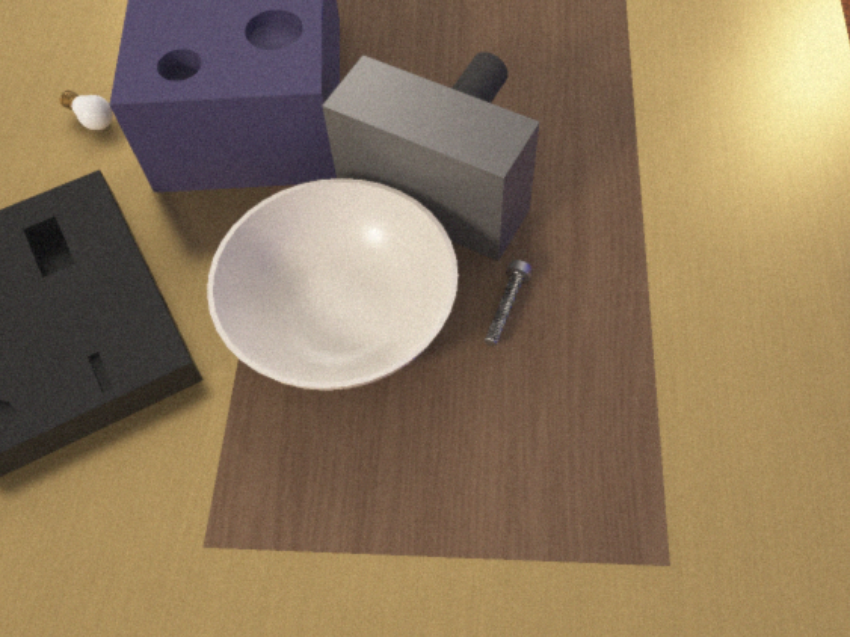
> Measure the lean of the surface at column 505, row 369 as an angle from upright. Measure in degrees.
about 90°
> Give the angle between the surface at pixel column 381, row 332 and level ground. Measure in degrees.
about 2°
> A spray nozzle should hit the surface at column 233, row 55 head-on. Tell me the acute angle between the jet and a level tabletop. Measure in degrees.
about 90°
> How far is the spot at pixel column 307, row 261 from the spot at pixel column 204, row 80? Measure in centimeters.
about 11.8 cm
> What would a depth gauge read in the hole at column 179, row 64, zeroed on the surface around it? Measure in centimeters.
about 1.7 cm
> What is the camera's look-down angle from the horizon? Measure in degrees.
about 59°
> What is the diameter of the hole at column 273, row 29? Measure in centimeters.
about 3.5 cm
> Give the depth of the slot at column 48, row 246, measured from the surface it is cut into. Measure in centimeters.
about 1.7 cm
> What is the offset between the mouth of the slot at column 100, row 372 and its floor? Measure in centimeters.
about 0.4 cm
